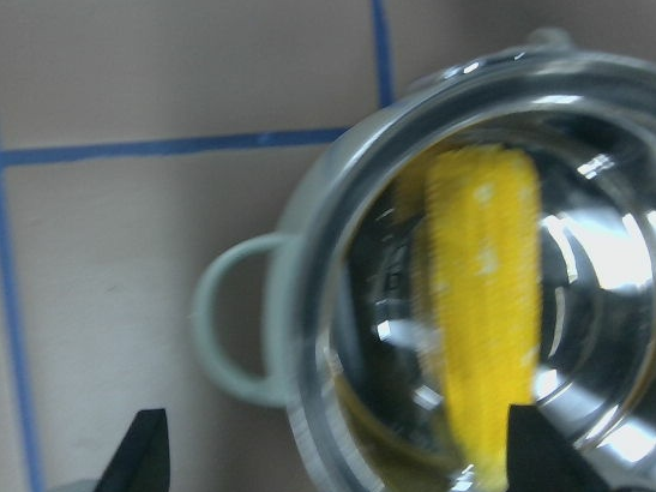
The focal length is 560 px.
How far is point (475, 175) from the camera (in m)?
0.31
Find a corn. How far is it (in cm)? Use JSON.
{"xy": [486, 339], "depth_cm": 31.1}
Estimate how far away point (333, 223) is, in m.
0.26
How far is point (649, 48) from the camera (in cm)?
34.6
